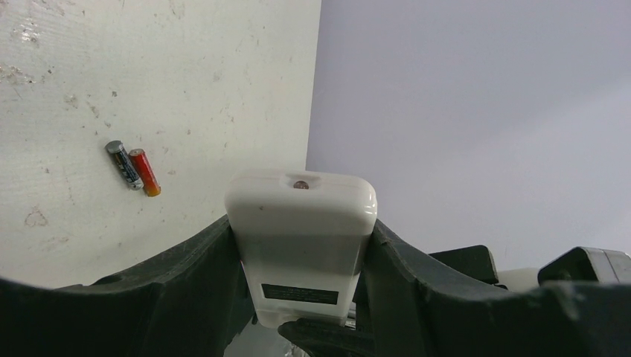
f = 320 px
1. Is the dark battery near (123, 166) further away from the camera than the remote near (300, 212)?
Yes.
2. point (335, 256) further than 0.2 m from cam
No.
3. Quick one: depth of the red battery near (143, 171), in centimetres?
25.5 cm.
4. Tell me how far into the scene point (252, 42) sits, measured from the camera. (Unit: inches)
16.6 in.
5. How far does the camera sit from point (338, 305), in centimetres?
16.1 cm.
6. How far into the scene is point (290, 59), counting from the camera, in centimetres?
57.5 cm.
